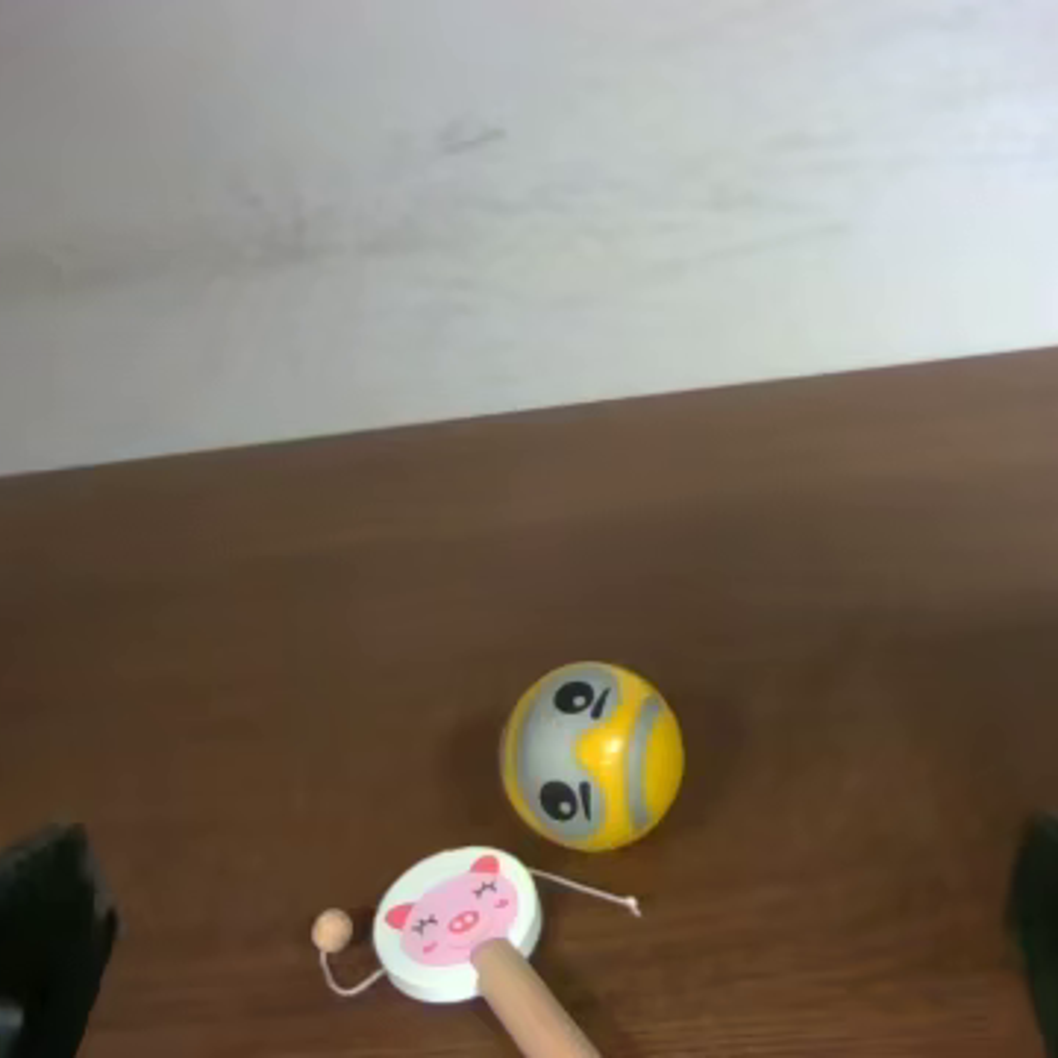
Set the gripper width for the yellow face ball: how wide is it?
6cm.
The yellow face ball is how far from the camera?
28cm.
